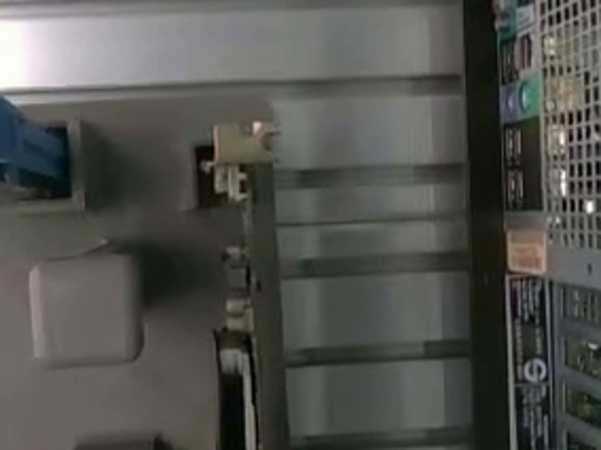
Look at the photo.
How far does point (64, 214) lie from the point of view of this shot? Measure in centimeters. Somewhere near 35.8 cm.
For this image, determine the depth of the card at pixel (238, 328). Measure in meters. Depth: 0.302 m.
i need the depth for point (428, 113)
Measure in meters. 0.386 m, roughly.
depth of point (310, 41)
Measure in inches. 14.9 in.
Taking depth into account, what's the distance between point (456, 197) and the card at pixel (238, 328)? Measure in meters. Approximately 0.136 m.
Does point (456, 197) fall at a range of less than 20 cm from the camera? No.
